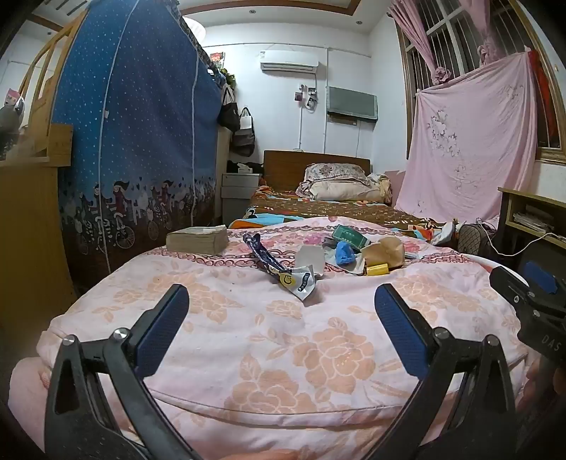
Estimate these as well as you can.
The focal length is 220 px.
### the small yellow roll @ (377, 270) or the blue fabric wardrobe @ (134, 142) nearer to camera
The small yellow roll is in front.

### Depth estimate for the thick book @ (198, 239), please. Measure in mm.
Close to 341 millimetres.

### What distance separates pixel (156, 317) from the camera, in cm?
Close to 7.3 centimetres.

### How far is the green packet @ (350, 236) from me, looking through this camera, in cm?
About 33.0 centimetres.

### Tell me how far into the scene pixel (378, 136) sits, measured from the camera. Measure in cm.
252.9 centimetres from the camera.

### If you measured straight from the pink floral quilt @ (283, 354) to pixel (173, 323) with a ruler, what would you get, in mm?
That's roughly 85 millimetres.

